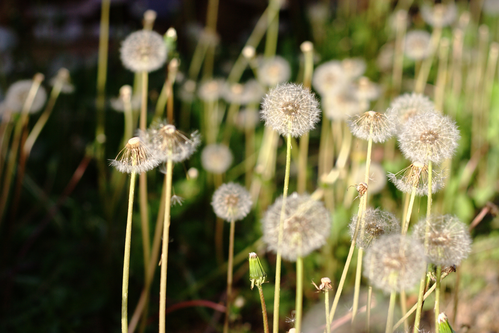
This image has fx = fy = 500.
**Planning a pinch grasp on the dandelion seed at (296, 226): how wide is it?**
4.6cm.

**depth of the dandelion seed at (296, 226)**
32.8cm.

**What's the z-distance of the green flower stem at (127, 259) from the camera?**
34.4cm.

